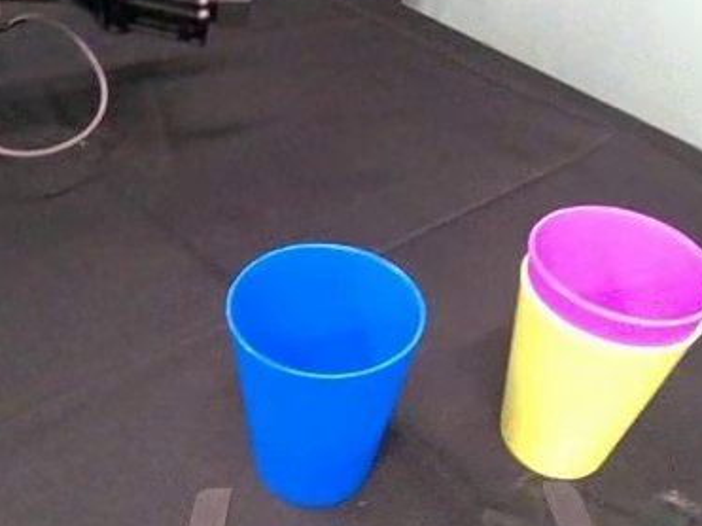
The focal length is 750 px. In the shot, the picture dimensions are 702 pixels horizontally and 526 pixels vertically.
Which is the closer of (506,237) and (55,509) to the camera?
(55,509)

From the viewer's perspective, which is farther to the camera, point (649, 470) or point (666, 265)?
point (649, 470)

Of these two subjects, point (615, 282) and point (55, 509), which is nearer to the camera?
point (55, 509)

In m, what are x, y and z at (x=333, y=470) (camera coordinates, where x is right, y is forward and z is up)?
(-0.006, 0.257, -0.072)

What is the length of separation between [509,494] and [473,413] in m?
0.041

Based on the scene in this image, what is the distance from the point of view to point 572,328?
240 mm

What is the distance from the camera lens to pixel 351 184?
0.450 metres

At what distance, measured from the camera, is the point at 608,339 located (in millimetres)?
236

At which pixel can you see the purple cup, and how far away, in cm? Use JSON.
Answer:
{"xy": [619, 273], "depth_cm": 28.7}

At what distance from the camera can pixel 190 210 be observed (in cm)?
41.4

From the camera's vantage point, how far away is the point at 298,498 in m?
0.273

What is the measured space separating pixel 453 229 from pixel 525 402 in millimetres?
160

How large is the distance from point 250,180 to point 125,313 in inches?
5.08

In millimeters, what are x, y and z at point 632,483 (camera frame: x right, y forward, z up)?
(112, 297, -88)

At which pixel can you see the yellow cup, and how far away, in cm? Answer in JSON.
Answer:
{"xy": [578, 396], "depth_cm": 25.7}

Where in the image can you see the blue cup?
[322, 373]

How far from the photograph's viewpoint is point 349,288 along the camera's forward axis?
27.0 centimetres

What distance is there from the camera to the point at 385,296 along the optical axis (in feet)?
0.861

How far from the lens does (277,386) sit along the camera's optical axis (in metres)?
0.224

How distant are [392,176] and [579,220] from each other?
0.196 metres
